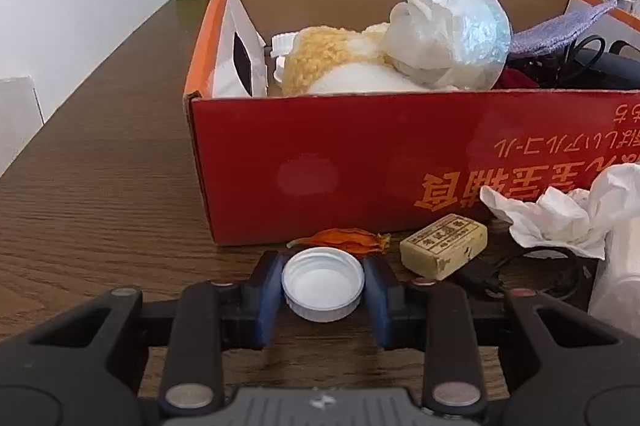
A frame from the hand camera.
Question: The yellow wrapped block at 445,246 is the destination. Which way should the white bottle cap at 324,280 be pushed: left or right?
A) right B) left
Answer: A

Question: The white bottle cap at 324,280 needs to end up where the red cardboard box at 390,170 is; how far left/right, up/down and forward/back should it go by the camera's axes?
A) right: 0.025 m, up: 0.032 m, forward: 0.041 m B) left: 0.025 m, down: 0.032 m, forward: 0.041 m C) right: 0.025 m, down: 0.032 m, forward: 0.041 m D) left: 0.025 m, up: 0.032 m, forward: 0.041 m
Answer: A

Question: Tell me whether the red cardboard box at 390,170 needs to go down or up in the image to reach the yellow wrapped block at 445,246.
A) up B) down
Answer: B

